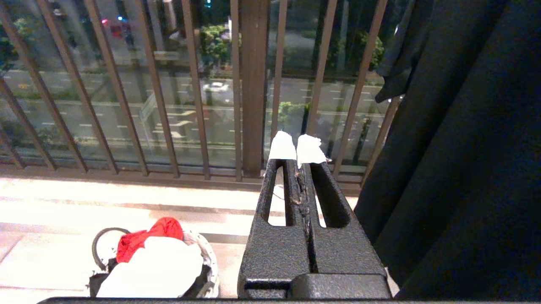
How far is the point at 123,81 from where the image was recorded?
34.46 inches

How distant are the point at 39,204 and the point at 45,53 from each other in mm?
672

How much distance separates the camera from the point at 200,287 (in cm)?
76.1

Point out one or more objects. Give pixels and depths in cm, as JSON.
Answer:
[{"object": "laundry basket", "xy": [209, 253], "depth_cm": 87.2}, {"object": "red cloth", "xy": [144, 236], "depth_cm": 86.4}, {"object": "white garment", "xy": [156, 270], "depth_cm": 72.7}]

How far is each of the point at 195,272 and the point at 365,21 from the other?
837 mm

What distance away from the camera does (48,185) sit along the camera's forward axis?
3.700 feet

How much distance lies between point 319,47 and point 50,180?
3.917 feet

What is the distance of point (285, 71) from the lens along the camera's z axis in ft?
2.74

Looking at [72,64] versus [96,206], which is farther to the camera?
[96,206]

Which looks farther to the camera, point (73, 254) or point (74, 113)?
point (73, 254)

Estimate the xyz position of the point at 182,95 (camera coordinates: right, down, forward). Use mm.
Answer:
(-293, -189, 907)

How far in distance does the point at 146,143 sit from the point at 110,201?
280mm

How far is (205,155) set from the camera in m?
1.06

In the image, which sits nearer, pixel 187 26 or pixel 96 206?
pixel 187 26

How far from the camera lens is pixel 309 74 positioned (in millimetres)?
834

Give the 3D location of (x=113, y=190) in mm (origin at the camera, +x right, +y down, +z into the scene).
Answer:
(-651, 155, 1125)

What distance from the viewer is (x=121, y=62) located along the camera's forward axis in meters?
0.83

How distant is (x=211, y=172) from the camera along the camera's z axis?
113.4 cm
